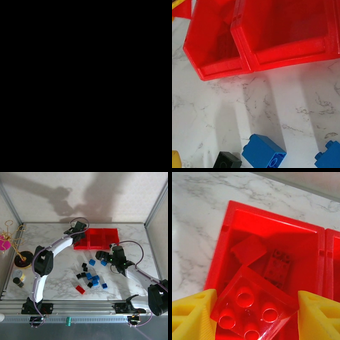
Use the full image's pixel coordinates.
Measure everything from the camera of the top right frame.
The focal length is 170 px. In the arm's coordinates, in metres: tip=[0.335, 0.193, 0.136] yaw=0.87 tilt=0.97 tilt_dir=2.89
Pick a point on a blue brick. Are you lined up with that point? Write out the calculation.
Blue brick: at (264, 153)
Going straight down, the gripper lands at: (312, 164)
Offset right in the image ≈ -0.054 m
Offset up in the image ≈ 0.012 m
Image right, in the arm's axes = (cos(yaw), sin(yaw)) = (cos(0.87), sin(0.87)) = (0.645, 0.764)
Image up, in the arm's axes = (-sin(yaw), cos(yaw)) = (-0.764, 0.645)
Move = offset right × image right + offset up × image up = -0.054 × (0.645, 0.764) + 0.012 × (-0.764, 0.645) = (-0.044, -0.034) m
Target = tip + move = (0.335, 0.193) + (-0.044, -0.034) = (0.291, 0.159) m
Distance to move = √((-0.044)² + (-0.034)²) = 0.056 m
Lined up (within 0.02 m)? 0.056 ≥ 0.02, so no
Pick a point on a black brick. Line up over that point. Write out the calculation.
Black brick: at (227, 165)
Going straight down, the gripper lands at: (312, 164)
Offset right in the image ≈ -0.120 m
Offset up in the image ≈ 0.000 m
Image right, in the arm's axes = (cos(yaw), sin(yaw)) = (cos(0.87), sin(0.87)) = (0.645, 0.764)
Image up, in the arm's axes = (-sin(yaw), cos(yaw)) = (-0.764, 0.645)
Move = offset right × image right + offset up × image up = -0.120 × (0.645, 0.764) + 0.000 × (-0.764, 0.645) = (-0.077, -0.092) m
Target = tip + move = (0.335, 0.193) + (-0.077, -0.092) = (0.258, 0.101) m
Distance to move = √((-0.077)² + (-0.092)²) = 0.120 m
Already lined up (within 0.02 m)? 0.120 ≥ 0.02, so no
